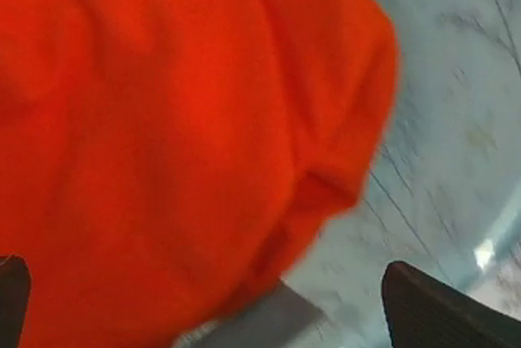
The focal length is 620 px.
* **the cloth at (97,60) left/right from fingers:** left by 1.5 inches
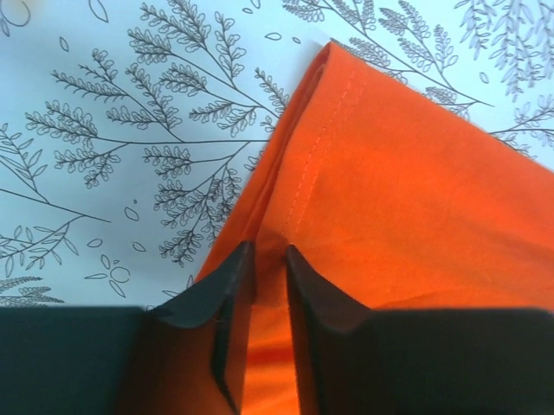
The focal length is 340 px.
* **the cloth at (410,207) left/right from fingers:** right by 2.5 inches
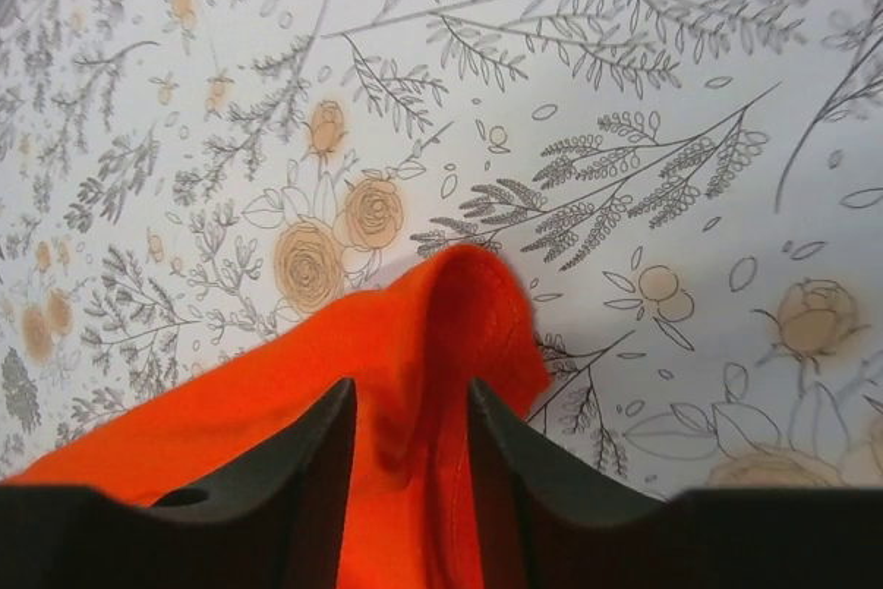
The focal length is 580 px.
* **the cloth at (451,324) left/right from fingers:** right by 0.5 inches
